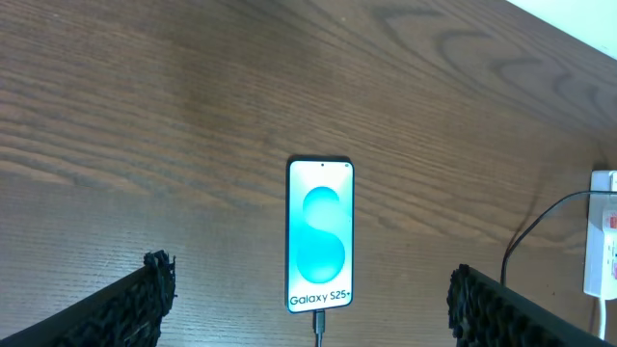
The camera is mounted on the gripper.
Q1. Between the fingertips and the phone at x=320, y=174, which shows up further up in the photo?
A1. the phone at x=320, y=174

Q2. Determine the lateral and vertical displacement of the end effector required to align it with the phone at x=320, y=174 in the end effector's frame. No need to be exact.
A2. right by 1 centimetre; down by 7 centimetres

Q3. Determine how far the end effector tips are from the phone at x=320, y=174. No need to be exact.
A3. 24 centimetres

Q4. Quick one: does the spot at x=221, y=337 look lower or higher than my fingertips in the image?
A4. lower

